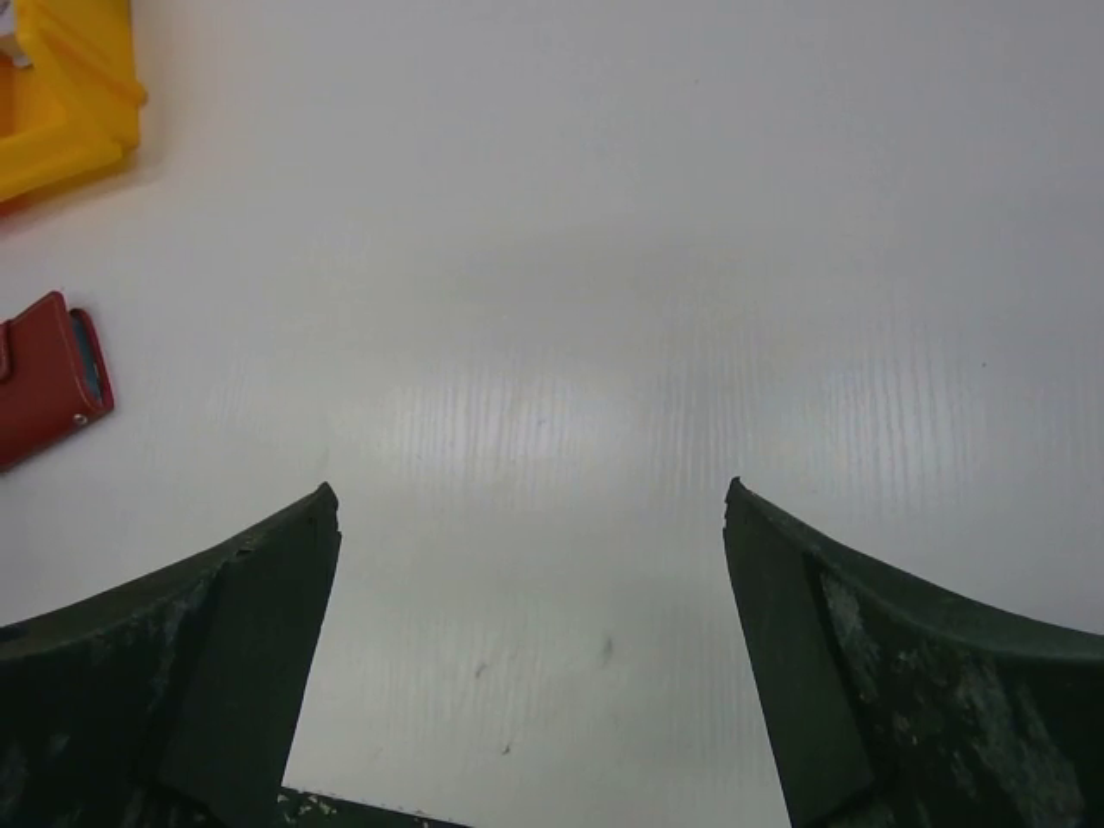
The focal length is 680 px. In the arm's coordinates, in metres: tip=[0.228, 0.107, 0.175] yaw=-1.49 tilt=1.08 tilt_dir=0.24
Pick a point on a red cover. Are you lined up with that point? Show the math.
Red cover: pixel (47, 401)
Where the gripper would land if it went straight down: (645, 524)
Error right in the picture ≈ -0.337 m
Error up in the picture ≈ 0.075 m
Picture right, in the arm's axes = (cos(yaw), sin(yaw)) = (cos(-1.49), sin(-1.49)) = (0.081, -0.997)
Picture up, in the arm's axes = (-sin(yaw), cos(yaw)) = (0.997, 0.081)
Move = error right × picture right + error up × picture up = -0.337 × (0.081, -0.997) + 0.075 × (0.997, 0.081) = (0.047, 0.342) m
New position = tip + move = (0.228, 0.107) + (0.047, 0.342) = (0.275, 0.449) m
Distance to move = √(0.047² + 0.342²) = 0.345 m
Lined up (within 0.02 m)? 0.345 ≥ 0.02, so no
